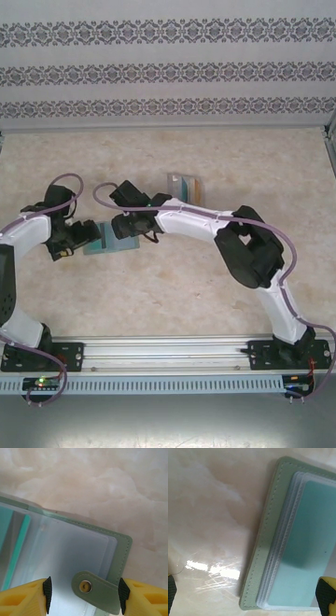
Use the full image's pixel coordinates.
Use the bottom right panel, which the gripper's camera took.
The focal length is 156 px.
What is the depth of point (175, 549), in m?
0.09
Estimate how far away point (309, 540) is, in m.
0.10
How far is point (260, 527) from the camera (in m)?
0.10
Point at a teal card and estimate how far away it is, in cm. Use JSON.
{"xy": [317, 529], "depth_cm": 10.2}
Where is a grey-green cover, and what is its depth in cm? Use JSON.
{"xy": [264, 533], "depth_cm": 10.2}
